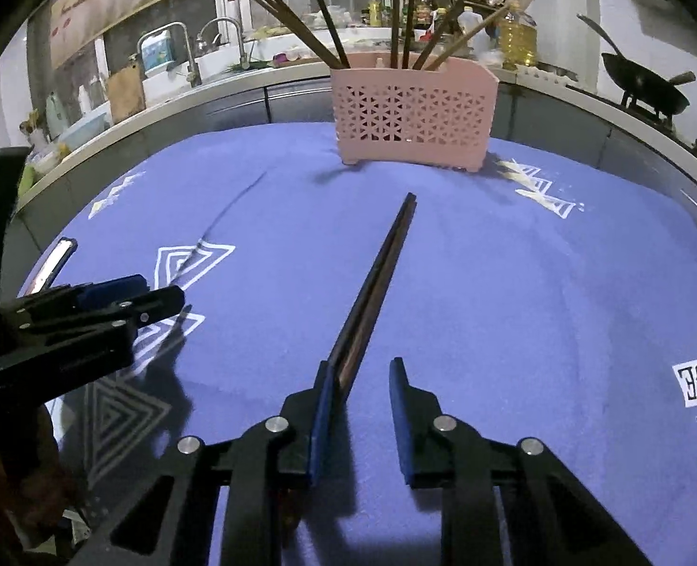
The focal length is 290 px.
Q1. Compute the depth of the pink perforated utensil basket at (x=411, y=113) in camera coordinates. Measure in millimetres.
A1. 240

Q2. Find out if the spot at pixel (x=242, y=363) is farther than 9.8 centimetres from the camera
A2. yes

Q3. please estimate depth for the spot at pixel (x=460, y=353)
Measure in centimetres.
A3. 13.5

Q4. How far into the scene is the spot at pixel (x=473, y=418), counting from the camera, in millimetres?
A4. 111

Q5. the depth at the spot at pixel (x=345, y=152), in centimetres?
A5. 28.0

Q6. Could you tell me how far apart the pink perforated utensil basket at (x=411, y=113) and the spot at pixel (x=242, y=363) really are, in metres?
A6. 0.256

